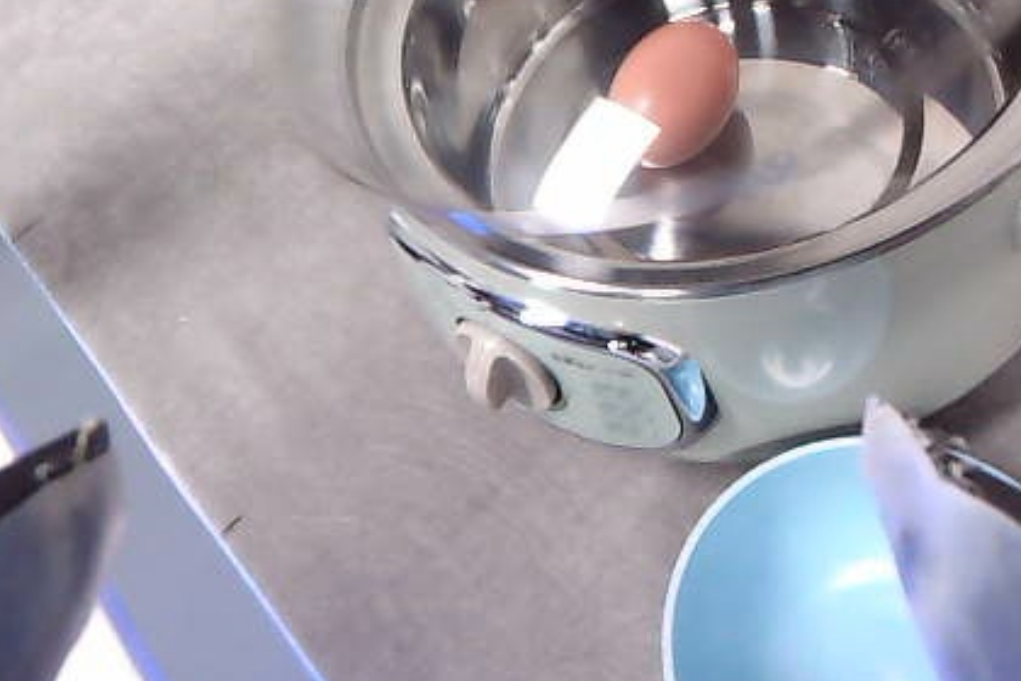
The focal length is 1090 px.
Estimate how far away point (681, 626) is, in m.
0.335
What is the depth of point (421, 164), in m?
0.337
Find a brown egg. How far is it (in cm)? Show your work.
Location: (677, 79)
Edge pixels: (650, 31), (708, 143)
Span in pixels = sqrt((708 - 650)^2 + (143 - 31)^2) = 126 px
Physical span: about 4.5 cm
Distance = focal length * physical span / span in pixels = 1090 * 4.5 / 126 = 38.9 cm
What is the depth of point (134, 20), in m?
0.644
